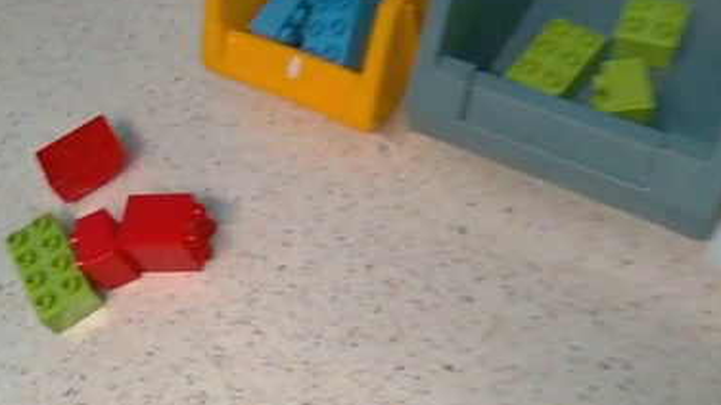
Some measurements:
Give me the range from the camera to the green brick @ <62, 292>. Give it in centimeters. around 40.0 cm
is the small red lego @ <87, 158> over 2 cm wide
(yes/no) yes
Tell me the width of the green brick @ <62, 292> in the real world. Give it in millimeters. around 30 mm
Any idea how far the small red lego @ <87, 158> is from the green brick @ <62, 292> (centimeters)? around 8.5 cm
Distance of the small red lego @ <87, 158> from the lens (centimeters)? around 43.8 cm
